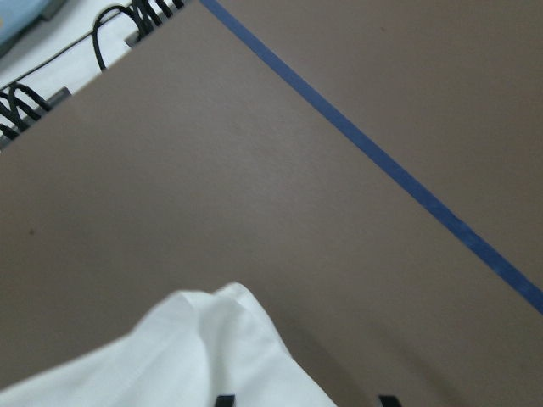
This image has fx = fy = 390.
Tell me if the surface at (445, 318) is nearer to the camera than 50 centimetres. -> Yes
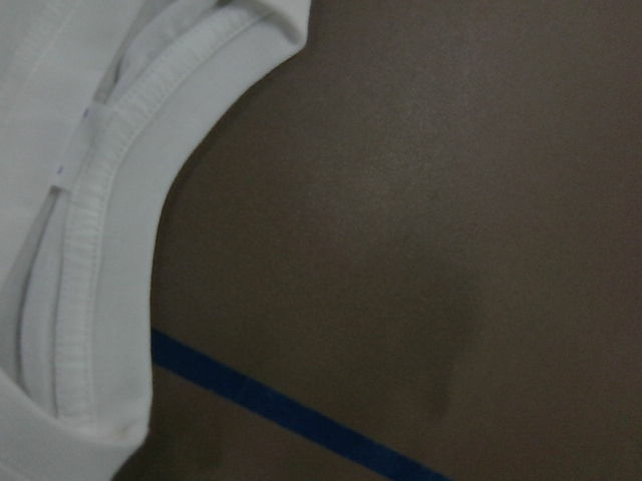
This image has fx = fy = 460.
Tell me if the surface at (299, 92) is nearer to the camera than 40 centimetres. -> Yes
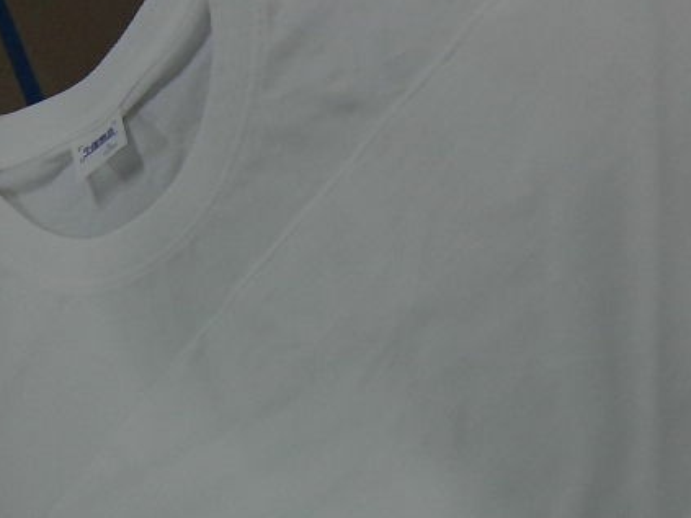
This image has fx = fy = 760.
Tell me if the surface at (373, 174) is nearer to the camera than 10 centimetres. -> No
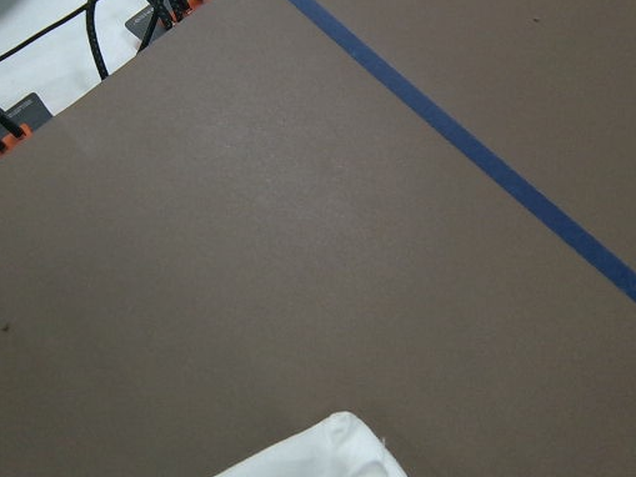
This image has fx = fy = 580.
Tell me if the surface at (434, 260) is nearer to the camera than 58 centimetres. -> Yes
